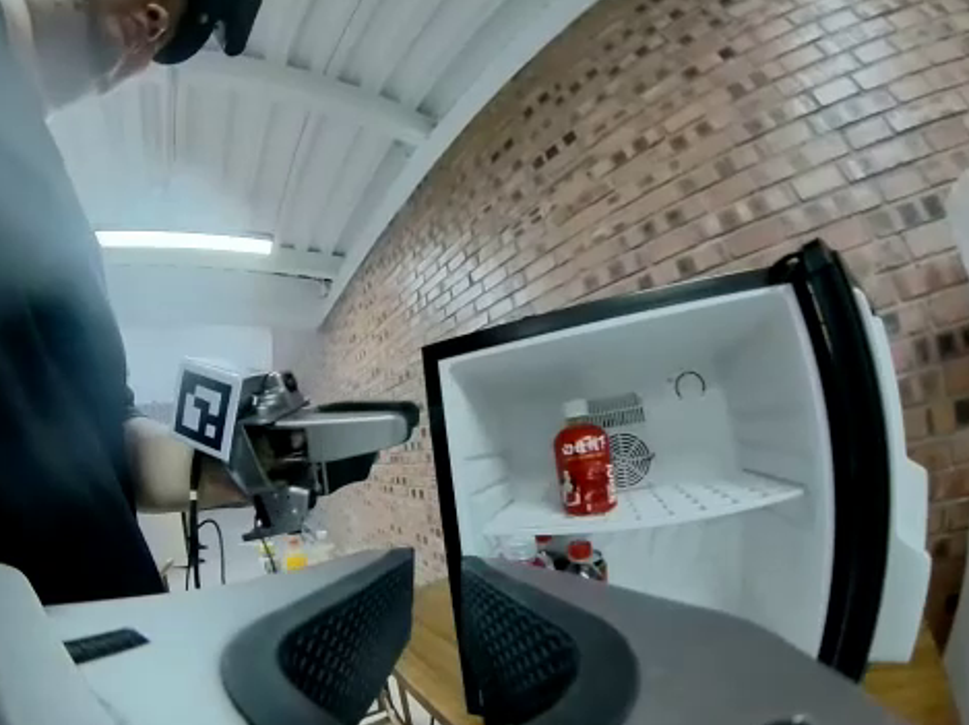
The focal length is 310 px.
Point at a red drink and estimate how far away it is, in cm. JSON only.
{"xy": [581, 463], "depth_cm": 35.3}
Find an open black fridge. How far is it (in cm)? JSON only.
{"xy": [662, 327], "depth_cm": 28.4}
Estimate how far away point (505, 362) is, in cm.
35.6
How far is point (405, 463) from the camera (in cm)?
166.2
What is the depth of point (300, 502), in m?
0.235
